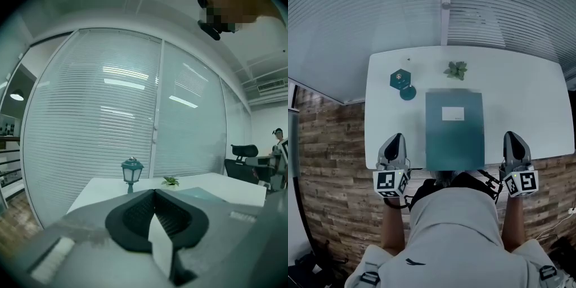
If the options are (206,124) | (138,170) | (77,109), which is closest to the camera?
(138,170)

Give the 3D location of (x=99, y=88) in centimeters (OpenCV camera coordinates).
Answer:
(-31.4, -38.6, 50.6)

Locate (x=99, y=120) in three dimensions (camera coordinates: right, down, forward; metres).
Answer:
(-0.286, -0.154, 0.513)

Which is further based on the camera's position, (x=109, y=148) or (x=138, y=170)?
(x=109, y=148)

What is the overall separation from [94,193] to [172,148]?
1.915ft

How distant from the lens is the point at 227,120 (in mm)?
872

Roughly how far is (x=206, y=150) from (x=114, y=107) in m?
0.938

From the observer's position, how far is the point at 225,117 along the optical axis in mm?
873

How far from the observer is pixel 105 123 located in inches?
20.56

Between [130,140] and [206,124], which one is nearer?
[130,140]

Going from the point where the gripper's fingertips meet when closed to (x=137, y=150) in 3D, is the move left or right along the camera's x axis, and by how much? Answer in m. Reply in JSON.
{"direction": "left", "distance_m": 0.062}

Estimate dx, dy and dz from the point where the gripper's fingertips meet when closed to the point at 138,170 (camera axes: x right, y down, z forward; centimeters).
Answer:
(-3.5, 2.7, 15.4)

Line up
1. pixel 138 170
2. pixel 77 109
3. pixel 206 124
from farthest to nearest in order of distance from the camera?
pixel 206 124, pixel 77 109, pixel 138 170

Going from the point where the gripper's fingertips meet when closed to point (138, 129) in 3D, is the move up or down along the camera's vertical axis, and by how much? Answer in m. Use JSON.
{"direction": "up", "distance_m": 0.154}

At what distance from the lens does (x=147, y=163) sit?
0.593 metres

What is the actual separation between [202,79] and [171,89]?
58.4 cm

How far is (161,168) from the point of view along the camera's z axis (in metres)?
0.627

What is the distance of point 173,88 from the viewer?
0.644 metres

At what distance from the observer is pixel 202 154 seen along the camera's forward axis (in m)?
0.738

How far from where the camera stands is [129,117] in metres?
0.561

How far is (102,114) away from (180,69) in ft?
2.933

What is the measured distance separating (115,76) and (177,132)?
654 millimetres

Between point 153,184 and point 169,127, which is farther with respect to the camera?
point 169,127

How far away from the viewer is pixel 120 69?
53.7 centimetres

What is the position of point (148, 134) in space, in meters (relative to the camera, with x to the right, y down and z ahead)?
(0.029, -0.070, 0.595)

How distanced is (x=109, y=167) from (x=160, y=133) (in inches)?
16.74

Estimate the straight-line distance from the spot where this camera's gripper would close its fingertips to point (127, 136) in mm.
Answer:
481
